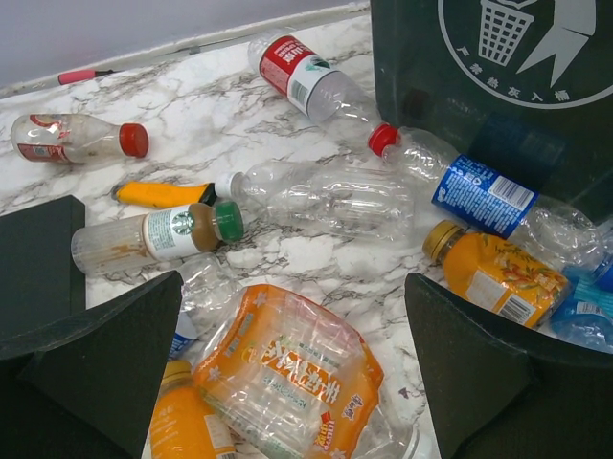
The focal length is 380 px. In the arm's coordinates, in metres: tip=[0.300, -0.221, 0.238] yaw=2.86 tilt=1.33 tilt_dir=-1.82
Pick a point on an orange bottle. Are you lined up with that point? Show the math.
Orange bottle: pixel (488, 270)
Where the gripper would land if lowered straight down: (325, 352)
Error right in the picture ≈ 0.136 m
Error up in the picture ≈ 0.060 m
Picture right, in the arm's axes = (cos(yaw), sin(yaw)) = (cos(2.86), sin(2.86)) = (-0.961, 0.278)
Picture up, in the arm's axes = (-sin(yaw), cos(yaw)) = (-0.278, -0.961)
Move = error right × picture right + error up × picture up = 0.136 × (-0.961, 0.278) + 0.060 × (-0.278, -0.961) = (-0.147, -0.020) m
Target = tip + move = (0.300, -0.221) + (-0.147, -0.020) = (0.153, -0.241) m
Length of the move = √((-0.147)² + (-0.020)²) = 0.148 m
Lined up (within 0.02 m)? 0.148 ≥ 0.02, so no
